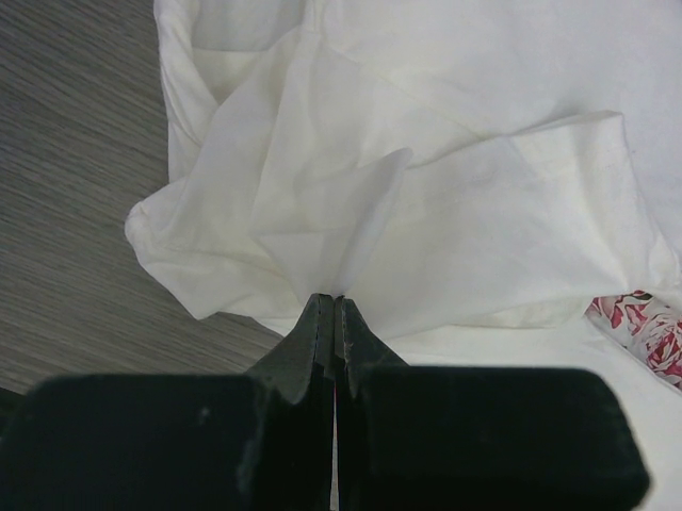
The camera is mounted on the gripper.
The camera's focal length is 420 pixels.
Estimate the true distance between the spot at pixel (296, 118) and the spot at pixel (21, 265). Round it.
Estimated: 15 centimeters.
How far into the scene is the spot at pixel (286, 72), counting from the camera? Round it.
About 18 centimeters.
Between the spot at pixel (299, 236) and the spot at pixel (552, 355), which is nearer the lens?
The spot at pixel (299, 236) is closer to the camera.
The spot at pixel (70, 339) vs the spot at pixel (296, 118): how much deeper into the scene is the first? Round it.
3 centimeters.
